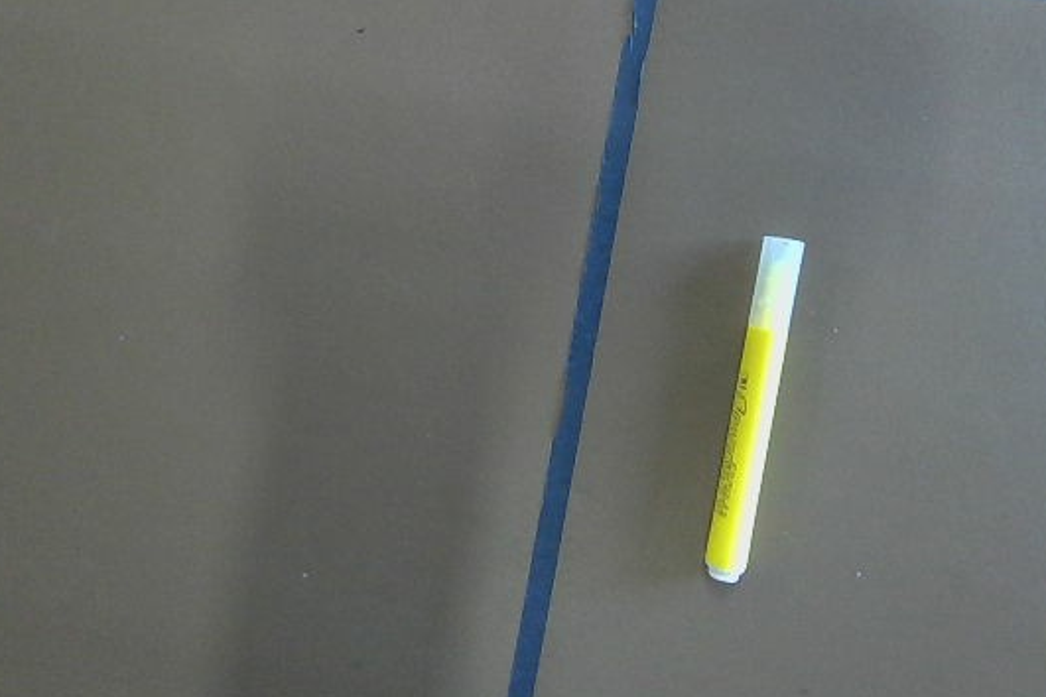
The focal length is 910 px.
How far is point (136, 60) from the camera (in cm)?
36.9
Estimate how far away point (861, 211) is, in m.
0.35
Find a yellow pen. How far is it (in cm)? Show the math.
Location: (783, 253)
Opposite edges: (722, 579), (784, 238)
Size in the image = sqrt((784 - 722)^2 + (579 - 238)^2) = 347 px
True size ≈ 13.2 cm
Depth = focal length * true size / size in the image = 910 * 13.2 / 347 = 34.6 cm
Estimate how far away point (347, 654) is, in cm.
36.3
